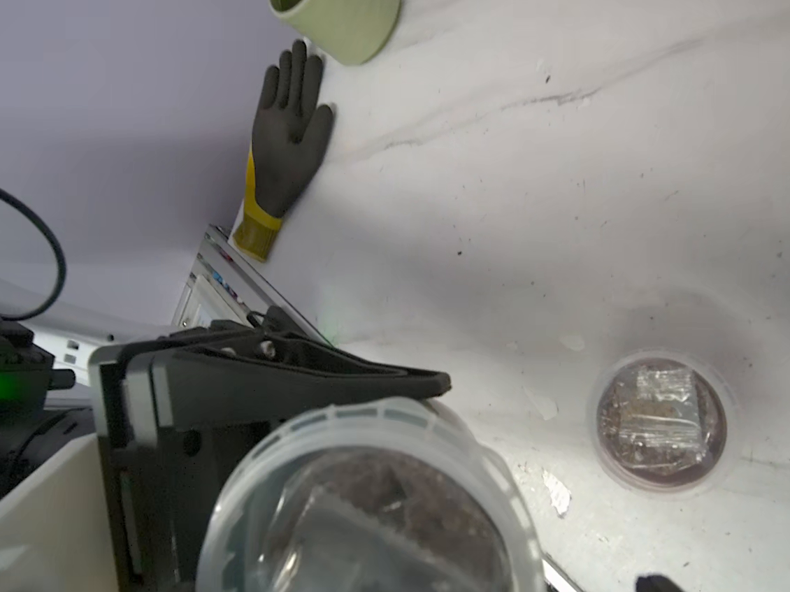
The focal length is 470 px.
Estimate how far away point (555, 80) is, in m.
0.358
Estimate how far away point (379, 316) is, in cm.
44.2
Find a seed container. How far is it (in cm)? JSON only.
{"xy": [370, 581], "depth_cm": 9.7}
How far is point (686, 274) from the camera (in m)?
0.288
